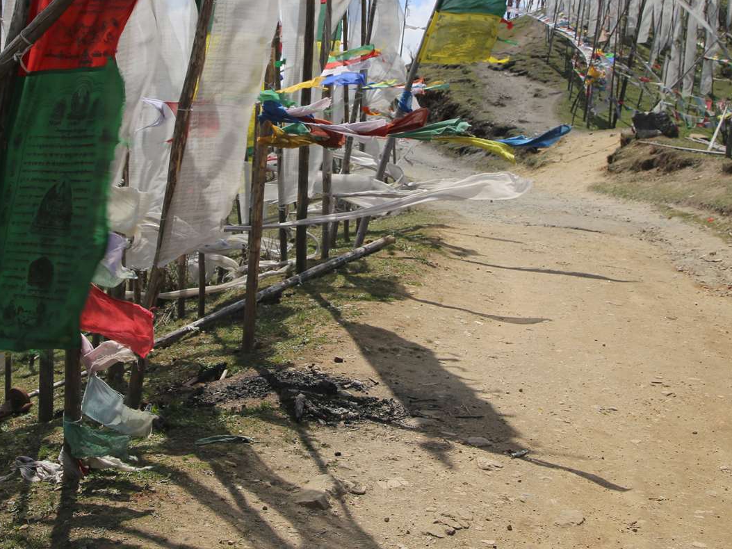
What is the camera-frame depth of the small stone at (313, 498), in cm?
344.1
